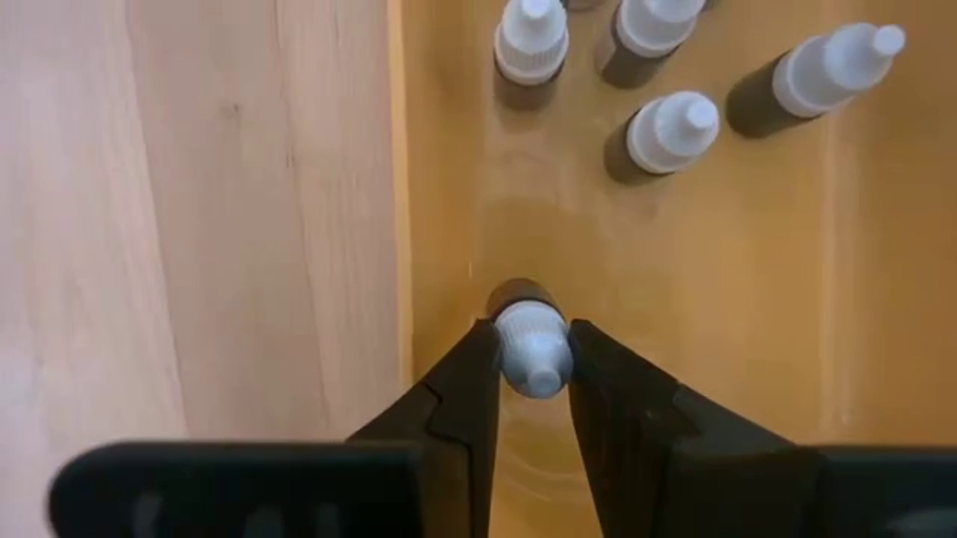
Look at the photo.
- Give three numbers, x, y, z, in mm: the position of the white-capped bottle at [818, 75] relative to the camera, with axes x right, y down, z forward.
= (77, -43, 108)
